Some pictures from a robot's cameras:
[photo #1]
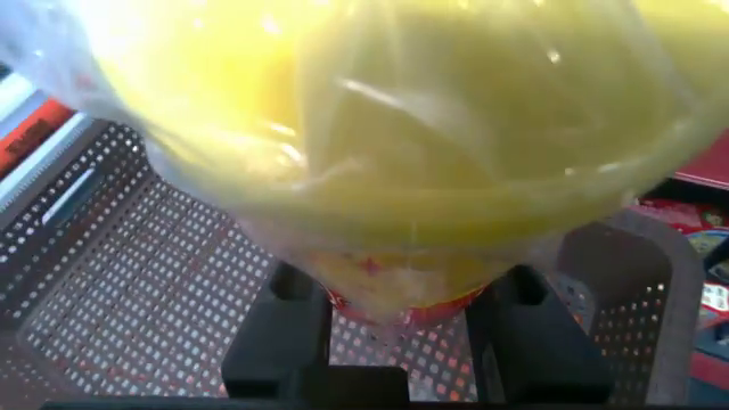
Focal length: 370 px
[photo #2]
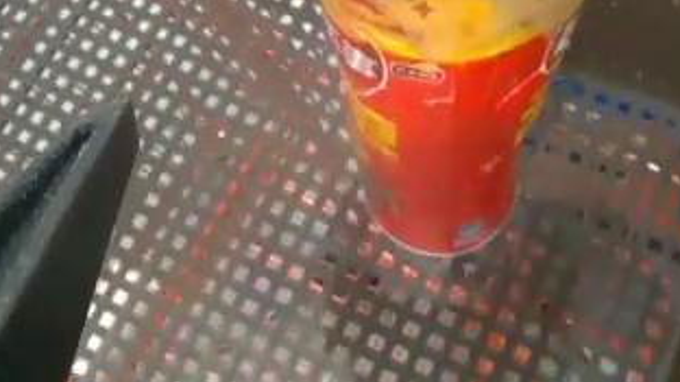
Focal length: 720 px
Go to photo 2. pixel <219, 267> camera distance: 31.4 cm
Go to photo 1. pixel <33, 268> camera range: 36.2 cm
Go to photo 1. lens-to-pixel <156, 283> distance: 36.6 cm
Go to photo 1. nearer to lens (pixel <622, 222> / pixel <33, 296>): Pixel <622, 222>
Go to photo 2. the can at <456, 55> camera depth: 13.7 cm
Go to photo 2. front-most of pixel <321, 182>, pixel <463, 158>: Pixel <463, 158>
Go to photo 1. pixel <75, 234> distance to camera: 38.6 cm
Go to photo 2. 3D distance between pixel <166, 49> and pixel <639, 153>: 22.5 cm
